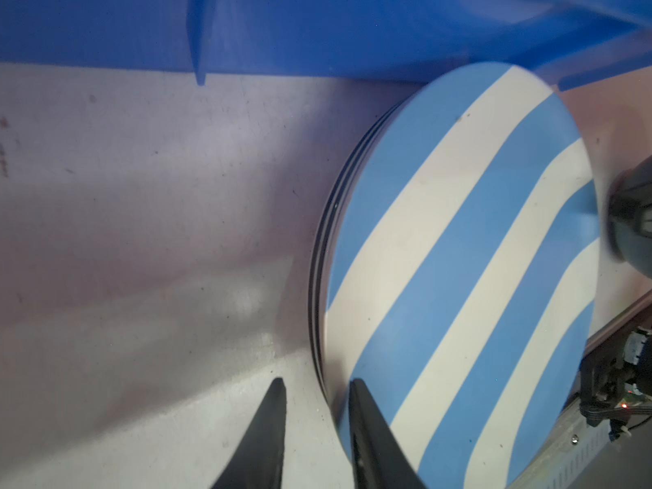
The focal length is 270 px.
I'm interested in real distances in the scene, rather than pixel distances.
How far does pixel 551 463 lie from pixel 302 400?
0.945 ft

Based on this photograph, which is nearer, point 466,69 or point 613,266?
point 466,69

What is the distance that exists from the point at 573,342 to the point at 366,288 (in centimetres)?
17.1

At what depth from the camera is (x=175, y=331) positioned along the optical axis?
11.2 centimetres

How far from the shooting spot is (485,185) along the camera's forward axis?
0.13m

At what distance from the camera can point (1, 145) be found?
82 millimetres

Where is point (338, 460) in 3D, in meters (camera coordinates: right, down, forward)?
(0.007, 0.115, 0.158)

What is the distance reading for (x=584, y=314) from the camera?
18.5 centimetres

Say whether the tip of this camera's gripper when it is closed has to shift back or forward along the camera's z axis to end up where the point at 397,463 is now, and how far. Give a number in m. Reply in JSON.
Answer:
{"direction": "back", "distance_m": 0.033}

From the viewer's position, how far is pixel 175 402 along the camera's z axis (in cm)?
11.5

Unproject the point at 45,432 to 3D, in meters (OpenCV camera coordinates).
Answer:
(-0.101, 0.063, 0.096)

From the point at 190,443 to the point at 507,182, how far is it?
0.620 ft

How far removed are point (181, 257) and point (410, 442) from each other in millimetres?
125

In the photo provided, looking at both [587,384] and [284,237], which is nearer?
[284,237]

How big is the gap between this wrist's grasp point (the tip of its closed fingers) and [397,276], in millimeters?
53

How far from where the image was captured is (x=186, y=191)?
0.353 ft

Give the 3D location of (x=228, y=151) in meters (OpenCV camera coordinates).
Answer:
(-0.041, -0.036, 0.113)

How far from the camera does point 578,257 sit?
178 millimetres

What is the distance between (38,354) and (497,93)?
0.20m

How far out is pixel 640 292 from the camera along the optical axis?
1.135ft

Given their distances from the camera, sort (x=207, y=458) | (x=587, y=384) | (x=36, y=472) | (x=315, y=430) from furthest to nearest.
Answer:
1. (x=587, y=384)
2. (x=315, y=430)
3. (x=207, y=458)
4. (x=36, y=472)

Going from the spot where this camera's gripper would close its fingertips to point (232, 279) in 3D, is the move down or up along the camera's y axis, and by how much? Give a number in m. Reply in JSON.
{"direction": "up", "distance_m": 0.035}

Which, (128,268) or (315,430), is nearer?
(128,268)

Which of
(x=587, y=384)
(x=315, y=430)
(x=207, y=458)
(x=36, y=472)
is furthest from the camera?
(x=587, y=384)

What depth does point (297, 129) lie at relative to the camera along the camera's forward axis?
0.12m

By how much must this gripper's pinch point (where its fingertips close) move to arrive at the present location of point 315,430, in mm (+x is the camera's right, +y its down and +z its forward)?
(-2, 44, 54)

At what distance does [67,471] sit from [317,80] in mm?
179
